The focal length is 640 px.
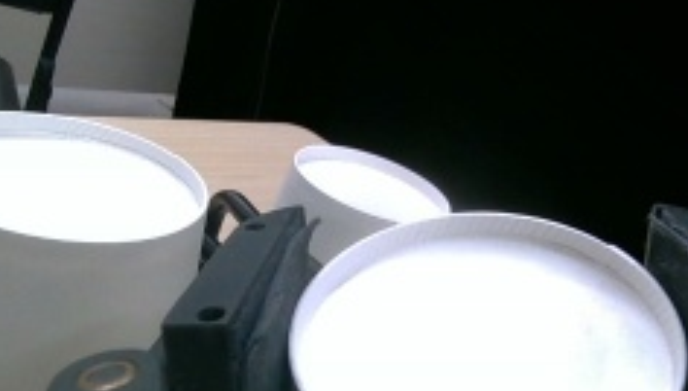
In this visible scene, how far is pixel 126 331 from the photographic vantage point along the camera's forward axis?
0.125 metres

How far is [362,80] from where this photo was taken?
57.81 inches

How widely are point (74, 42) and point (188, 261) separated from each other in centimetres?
162.7

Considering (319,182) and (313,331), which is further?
(319,182)

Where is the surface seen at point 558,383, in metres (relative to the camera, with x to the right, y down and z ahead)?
(0.028, 0.024, 0.079)

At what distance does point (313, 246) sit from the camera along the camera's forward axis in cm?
18.9

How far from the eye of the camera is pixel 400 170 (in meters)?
0.231

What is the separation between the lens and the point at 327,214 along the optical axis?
7.40 inches

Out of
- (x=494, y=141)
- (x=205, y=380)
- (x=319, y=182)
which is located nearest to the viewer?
(x=205, y=380)

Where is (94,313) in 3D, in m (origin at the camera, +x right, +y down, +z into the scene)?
(-0.044, 0.021, 0.119)

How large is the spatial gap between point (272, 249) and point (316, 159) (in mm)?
124

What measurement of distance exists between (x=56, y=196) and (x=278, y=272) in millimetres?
57

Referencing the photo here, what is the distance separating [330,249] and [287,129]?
1.657ft

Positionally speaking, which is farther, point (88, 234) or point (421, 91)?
point (421, 91)

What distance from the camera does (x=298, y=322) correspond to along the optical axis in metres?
0.090

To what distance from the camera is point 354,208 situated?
0.186 meters

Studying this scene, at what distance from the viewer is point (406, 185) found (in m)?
0.218

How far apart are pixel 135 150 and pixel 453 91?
1200mm

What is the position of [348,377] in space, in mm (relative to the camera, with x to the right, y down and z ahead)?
(1, 24, 83)

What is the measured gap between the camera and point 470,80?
1.277 metres

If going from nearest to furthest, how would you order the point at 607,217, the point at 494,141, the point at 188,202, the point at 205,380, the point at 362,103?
1. the point at 205,380
2. the point at 188,202
3. the point at 607,217
4. the point at 494,141
5. the point at 362,103

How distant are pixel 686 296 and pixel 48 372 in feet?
0.357

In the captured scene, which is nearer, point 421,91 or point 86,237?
point 86,237
